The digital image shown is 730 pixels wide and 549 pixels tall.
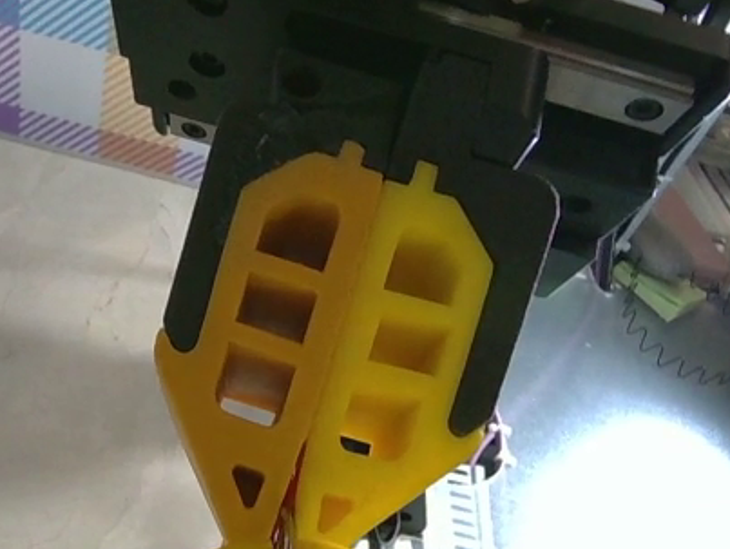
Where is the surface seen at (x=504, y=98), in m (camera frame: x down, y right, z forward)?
(-0.026, 0.021, 0.111)

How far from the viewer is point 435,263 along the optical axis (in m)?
0.110

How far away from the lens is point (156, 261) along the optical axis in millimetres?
609

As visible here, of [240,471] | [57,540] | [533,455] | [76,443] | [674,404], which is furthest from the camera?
[674,404]

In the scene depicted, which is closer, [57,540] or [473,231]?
[473,231]

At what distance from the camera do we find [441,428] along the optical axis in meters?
0.106

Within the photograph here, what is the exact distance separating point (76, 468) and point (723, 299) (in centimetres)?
70.6

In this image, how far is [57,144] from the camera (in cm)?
76.4

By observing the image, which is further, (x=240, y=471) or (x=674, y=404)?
(x=674, y=404)

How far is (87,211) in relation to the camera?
628 millimetres

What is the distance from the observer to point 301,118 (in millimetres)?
108

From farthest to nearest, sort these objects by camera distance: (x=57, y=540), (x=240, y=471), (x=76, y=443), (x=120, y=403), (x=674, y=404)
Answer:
(x=674, y=404)
(x=120, y=403)
(x=76, y=443)
(x=57, y=540)
(x=240, y=471)

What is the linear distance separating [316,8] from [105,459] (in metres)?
0.414

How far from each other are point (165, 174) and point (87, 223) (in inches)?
4.53

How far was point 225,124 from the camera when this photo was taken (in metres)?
0.106

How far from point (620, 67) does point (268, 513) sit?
0.091 metres

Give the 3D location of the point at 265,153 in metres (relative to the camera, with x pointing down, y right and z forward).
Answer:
(-0.018, -0.015, 0.106)

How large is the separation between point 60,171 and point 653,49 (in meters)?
0.636

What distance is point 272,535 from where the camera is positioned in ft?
0.331

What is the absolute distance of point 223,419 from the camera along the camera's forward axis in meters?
0.101

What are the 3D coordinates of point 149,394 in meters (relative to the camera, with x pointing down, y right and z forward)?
(0.087, -0.157, 0.502)

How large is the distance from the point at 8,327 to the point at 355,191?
0.482 meters

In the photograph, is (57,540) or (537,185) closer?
(537,185)
